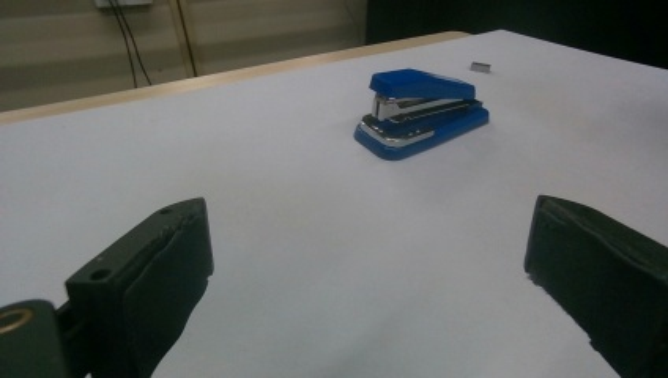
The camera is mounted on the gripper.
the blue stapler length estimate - 10.9 cm
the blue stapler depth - 29.8 cm
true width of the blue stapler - 6.8 cm
